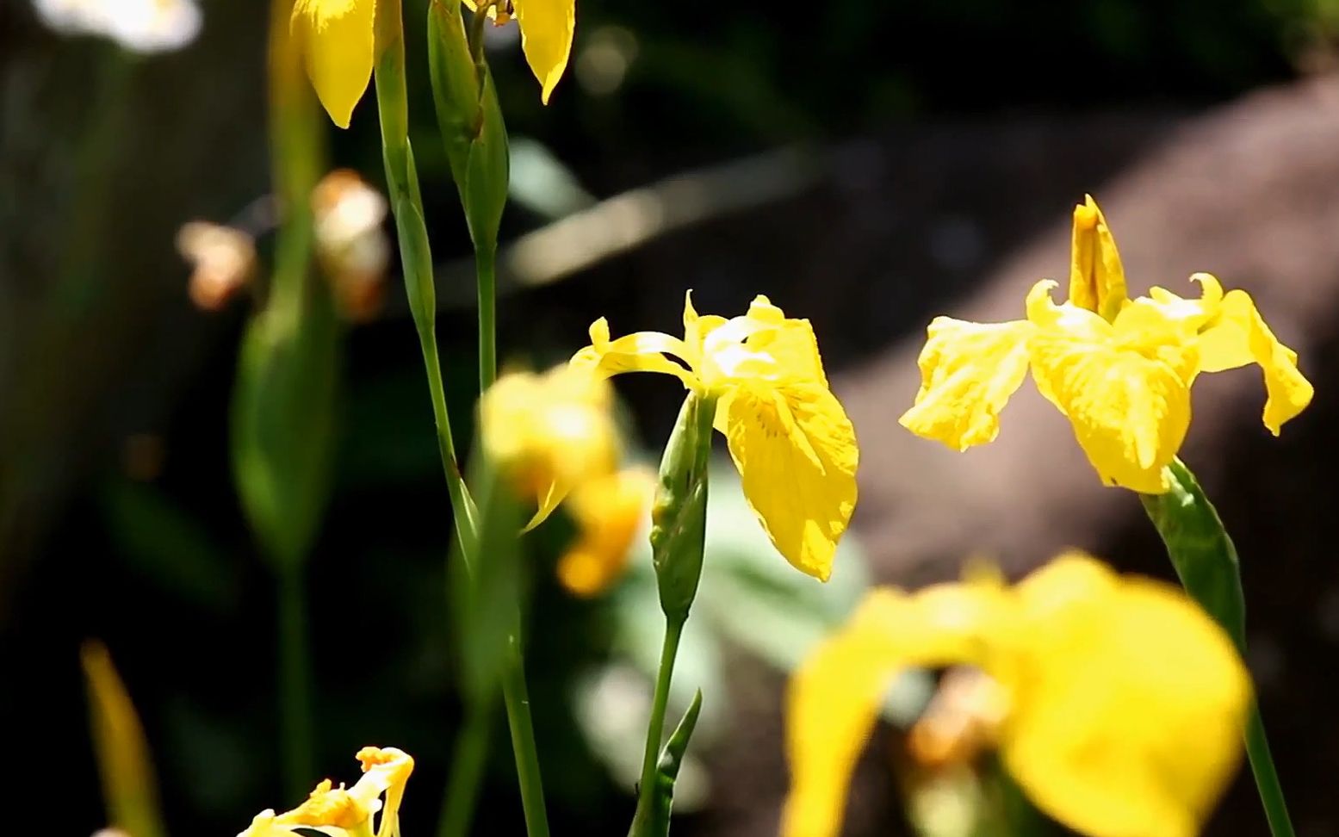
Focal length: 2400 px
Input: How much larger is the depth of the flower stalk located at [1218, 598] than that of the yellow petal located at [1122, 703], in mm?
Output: 132mm
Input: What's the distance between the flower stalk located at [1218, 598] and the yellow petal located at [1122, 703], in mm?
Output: 140mm
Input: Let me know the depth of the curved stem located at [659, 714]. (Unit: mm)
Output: 521mm
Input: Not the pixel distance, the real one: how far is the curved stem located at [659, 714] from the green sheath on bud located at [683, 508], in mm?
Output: 54mm
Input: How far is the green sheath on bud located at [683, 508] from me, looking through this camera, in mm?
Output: 552mm
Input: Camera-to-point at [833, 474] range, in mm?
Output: 550mm
